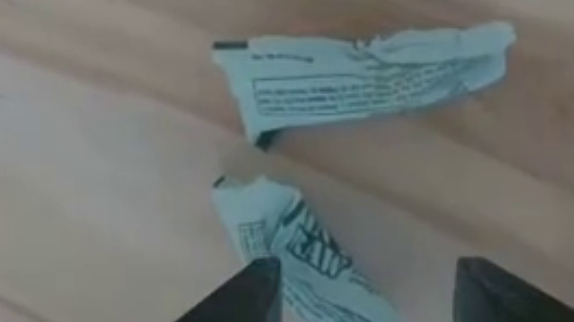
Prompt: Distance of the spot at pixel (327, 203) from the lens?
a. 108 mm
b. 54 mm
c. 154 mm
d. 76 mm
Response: c. 154 mm

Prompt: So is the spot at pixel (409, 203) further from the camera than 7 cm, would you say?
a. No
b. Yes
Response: b. Yes

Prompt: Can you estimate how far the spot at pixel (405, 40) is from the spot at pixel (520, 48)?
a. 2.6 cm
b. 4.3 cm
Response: a. 2.6 cm

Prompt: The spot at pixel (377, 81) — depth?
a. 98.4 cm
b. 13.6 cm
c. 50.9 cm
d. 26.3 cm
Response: b. 13.6 cm

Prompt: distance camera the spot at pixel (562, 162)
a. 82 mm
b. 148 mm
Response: b. 148 mm

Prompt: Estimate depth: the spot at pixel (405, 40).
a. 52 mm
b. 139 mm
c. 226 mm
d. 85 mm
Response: b. 139 mm

